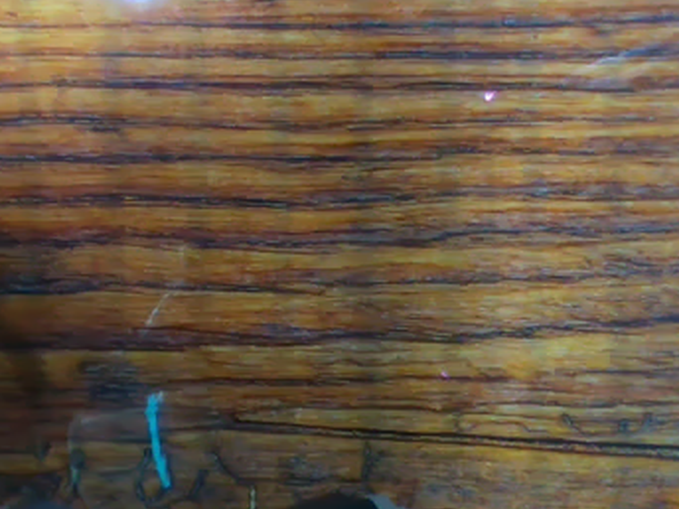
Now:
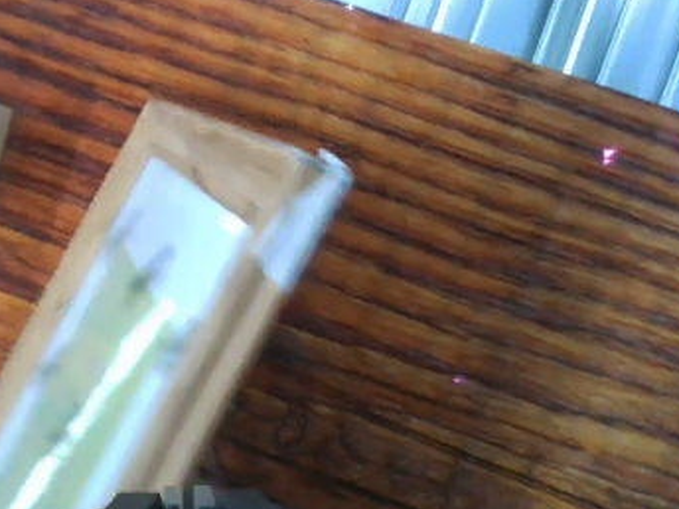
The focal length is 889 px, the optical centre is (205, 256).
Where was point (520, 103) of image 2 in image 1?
[281, 1]
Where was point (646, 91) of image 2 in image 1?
out of view
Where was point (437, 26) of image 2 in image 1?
out of view
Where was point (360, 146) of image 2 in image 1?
[119, 112]
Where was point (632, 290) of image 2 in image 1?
[495, 169]
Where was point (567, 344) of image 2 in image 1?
[443, 258]
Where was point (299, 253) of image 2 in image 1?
out of view
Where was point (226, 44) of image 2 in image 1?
out of view
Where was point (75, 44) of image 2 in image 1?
out of view
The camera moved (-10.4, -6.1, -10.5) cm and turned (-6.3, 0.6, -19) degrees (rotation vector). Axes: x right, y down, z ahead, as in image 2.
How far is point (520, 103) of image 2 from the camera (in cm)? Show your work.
Same point in image 1: (281, 1)
Lens distortion: small
With the camera's turn undone = (281, 1) rotated by (6.3, -0.6, 19) degrees = (372, -67)
Disparity in y = -67 − 103 = -170 px
Pixels from centre = -67 − 256 = -323 px
Depth = (focal length × move down − pixels from centre × move ahead) ÷ disparity = (889 × (-6.1) − (-323) × (-10.5)) ÷ (-170) = (-5422.9 − 3391.5) ÷ (-170) = -8814.4 ÷ (-170) = 51.8 cm
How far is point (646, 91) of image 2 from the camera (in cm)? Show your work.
Same point in image 1: out of view, so can't triangulate
Depth ≈ 51.6 cm
